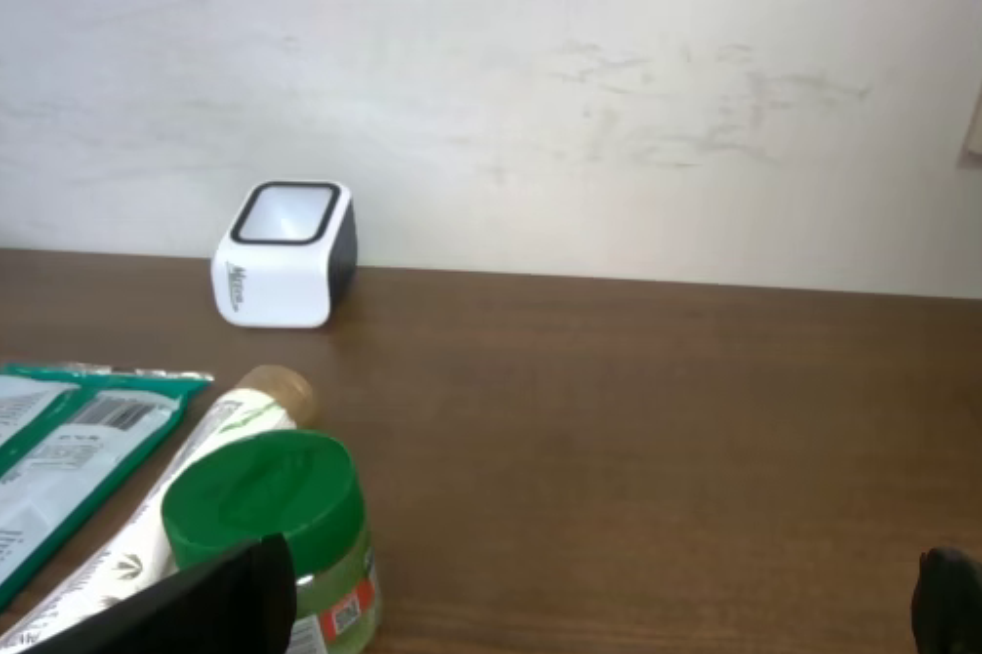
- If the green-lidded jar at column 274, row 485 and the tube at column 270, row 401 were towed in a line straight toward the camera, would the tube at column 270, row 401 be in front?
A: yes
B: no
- B
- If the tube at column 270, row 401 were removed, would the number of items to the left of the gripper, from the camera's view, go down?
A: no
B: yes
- B
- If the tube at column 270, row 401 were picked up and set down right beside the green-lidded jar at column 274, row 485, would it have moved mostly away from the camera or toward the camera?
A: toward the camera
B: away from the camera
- A
